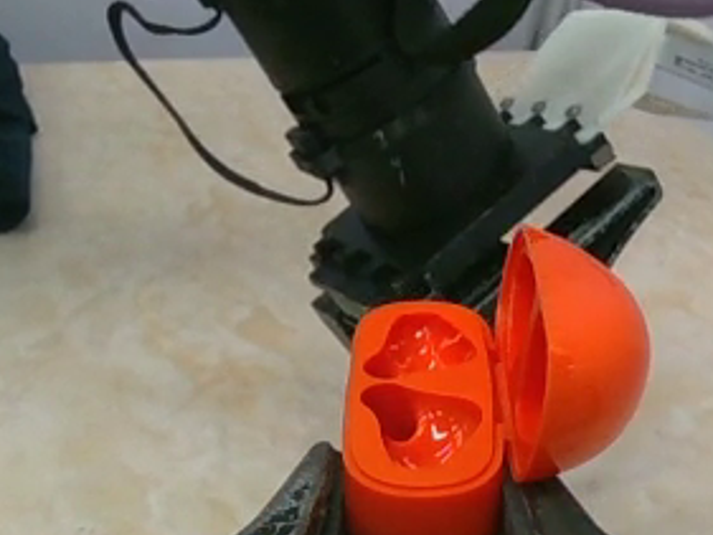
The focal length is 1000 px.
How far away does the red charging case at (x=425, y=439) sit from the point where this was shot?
about 12.6 cm
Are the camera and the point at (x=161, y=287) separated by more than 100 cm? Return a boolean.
false
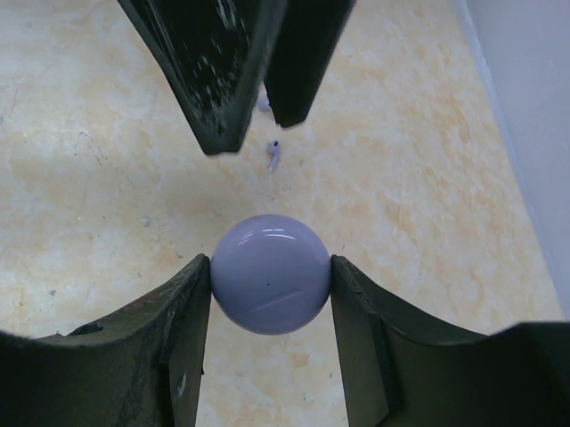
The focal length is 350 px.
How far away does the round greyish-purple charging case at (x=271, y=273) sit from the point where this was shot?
about 12.8 cm
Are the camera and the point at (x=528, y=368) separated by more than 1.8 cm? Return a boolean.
true
